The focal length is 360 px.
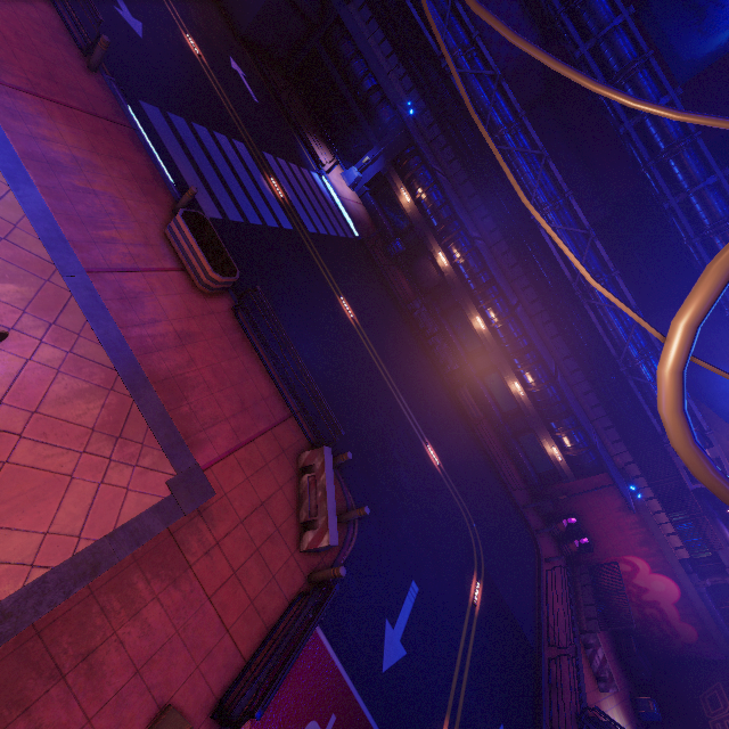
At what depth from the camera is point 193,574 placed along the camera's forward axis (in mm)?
6855

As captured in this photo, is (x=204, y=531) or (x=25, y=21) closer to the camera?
(x=204, y=531)

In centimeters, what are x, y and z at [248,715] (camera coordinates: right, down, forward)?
(-179, 543, 563)

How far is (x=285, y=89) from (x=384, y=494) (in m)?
24.8

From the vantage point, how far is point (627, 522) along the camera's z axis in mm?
23703

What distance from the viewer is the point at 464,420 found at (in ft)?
73.9

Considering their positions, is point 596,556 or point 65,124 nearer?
point 65,124

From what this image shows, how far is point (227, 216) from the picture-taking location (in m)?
13.1

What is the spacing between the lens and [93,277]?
26.2 feet

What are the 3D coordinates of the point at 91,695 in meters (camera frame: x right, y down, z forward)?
(-3.86, 4.68, 5.16)

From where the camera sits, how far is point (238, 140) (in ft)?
53.8

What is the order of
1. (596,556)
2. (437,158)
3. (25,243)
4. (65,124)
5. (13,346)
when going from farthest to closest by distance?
(596,556) → (437,158) → (65,124) → (25,243) → (13,346)

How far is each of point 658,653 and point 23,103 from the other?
136 feet

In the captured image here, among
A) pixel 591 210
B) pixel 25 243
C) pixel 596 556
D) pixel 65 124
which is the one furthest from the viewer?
pixel 591 210

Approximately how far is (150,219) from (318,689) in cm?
1226

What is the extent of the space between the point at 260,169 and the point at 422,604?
18.7 m

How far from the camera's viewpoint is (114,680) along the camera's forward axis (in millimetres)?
5406

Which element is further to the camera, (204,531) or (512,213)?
(512,213)

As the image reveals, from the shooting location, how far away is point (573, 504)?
2483 cm

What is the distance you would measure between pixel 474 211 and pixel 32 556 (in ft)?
81.4

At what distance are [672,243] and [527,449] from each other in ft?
93.1

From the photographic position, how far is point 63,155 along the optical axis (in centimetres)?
880

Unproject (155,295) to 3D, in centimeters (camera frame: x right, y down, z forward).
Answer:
(-517, -170, 902)
